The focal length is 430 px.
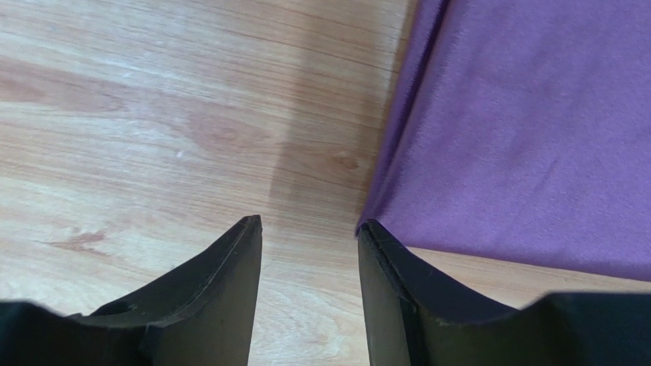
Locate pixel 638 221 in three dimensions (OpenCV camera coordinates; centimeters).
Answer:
(12.5, 1.5, 17.5)

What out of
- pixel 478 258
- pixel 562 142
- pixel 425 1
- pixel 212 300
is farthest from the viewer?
pixel 478 258

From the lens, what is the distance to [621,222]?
0.17 m

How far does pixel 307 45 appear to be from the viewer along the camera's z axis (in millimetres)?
142

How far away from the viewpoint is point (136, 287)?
7.21 inches

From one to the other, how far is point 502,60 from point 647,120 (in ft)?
0.20

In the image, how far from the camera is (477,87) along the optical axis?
149mm

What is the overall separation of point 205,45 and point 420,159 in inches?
3.34

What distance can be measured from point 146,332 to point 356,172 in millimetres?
120

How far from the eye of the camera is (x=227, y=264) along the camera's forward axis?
100 mm

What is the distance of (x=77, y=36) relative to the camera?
0.14 m

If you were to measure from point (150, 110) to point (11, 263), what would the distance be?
96 mm

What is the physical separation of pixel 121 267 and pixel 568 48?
188 mm

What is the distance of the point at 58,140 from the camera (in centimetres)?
15.2

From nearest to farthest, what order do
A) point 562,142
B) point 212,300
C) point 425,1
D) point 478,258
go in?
point 212,300 → point 425,1 → point 562,142 → point 478,258

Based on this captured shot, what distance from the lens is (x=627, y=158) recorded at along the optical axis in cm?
16.4

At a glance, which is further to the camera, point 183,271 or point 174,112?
point 174,112

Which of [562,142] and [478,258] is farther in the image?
[478,258]

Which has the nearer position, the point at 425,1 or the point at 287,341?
the point at 425,1

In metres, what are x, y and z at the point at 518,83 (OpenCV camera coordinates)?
(0.066, -0.034, 0.149)

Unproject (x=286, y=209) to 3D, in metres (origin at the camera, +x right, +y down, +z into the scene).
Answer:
(-0.015, 0.010, 0.169)

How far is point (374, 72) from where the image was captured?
0.15 meters

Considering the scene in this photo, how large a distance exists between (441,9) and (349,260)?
0.10 metres
